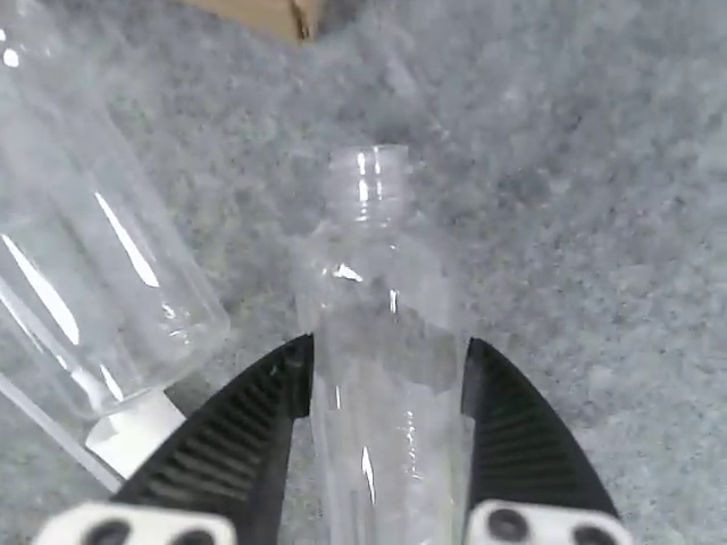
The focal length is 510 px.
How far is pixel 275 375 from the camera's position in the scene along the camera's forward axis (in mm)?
117

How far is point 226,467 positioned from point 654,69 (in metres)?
0.15

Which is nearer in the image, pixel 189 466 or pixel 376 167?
pixel 189 466

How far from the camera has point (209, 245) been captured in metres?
0.15

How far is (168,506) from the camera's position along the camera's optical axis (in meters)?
0.08

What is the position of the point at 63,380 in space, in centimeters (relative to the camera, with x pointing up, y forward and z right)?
(-3.2, 15.5, -9.4)

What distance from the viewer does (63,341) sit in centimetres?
15.1

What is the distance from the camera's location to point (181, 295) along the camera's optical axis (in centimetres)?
15.0

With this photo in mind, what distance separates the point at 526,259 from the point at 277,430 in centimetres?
9.0

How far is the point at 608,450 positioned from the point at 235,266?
14.0cm

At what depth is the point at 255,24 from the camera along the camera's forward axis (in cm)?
12.8

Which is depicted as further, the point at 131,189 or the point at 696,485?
the point at 696,485

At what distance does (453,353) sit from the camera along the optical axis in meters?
0.15

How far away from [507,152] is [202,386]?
115 millimetres

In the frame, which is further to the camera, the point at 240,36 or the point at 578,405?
the point at 578,405

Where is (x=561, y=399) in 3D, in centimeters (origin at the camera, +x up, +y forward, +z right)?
(-4.2, 17.1, 6.3)

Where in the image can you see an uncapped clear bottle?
(376,228)

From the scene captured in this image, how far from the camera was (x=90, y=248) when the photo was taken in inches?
5.67
